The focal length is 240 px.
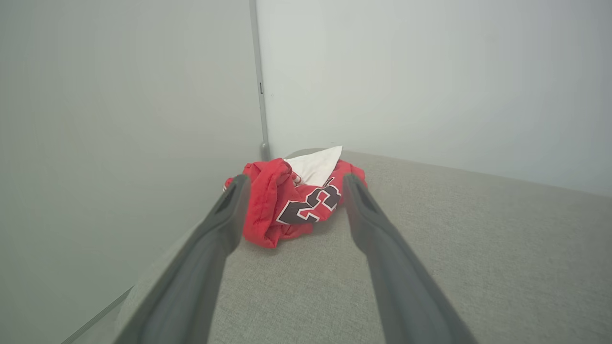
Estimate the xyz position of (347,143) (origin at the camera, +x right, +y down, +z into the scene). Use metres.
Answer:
(0.148, -0.071, 0.791)

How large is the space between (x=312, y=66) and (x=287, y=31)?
136 millimetres

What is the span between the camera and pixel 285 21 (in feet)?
2.376

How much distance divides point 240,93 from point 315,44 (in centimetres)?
28.4

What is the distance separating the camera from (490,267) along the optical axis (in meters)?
0.248

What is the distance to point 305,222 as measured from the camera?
28.3cm

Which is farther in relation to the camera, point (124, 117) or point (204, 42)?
point (204, 42)

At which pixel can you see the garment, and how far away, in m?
[291,200], 0.290 m

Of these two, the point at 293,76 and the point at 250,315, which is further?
the point at 293,76

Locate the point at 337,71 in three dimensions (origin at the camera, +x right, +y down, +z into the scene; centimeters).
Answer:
(10.3, -28.4, 71.4)

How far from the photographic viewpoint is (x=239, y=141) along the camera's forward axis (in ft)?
2.628

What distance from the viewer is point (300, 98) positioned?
0.809m

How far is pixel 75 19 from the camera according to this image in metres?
0.381

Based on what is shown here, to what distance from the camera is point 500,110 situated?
1.850ft

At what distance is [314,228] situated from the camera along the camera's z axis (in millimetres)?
319

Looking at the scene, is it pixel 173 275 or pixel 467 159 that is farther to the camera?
pixel 467 159

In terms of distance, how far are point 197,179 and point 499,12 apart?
86.4 centimetres

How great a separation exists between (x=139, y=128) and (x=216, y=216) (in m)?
0.558
